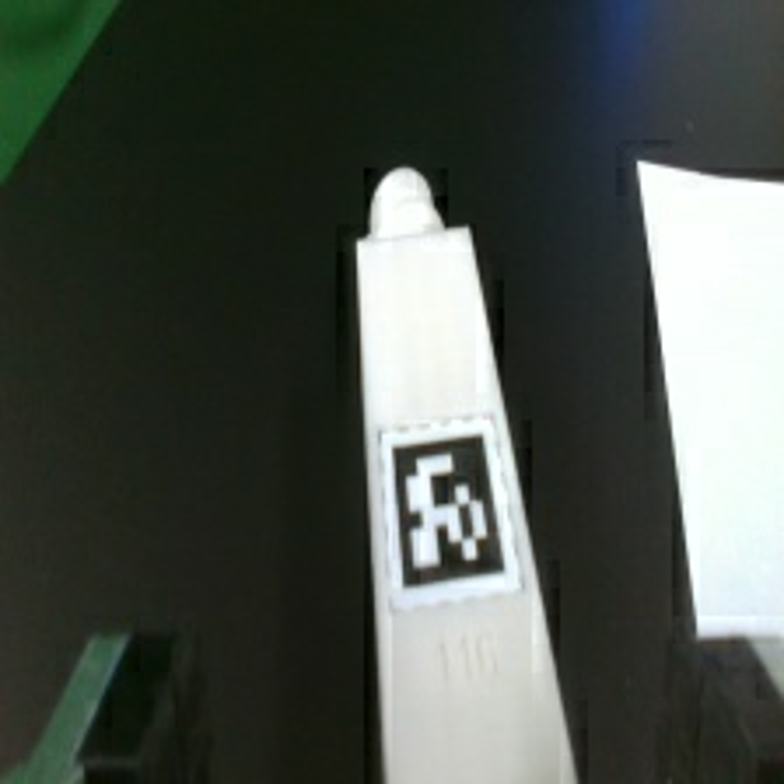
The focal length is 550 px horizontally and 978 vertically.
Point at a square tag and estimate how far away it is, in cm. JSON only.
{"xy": [449, 537], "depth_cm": 10.4}
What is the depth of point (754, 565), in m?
0.137
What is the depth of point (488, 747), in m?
0.088
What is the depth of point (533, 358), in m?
0.167
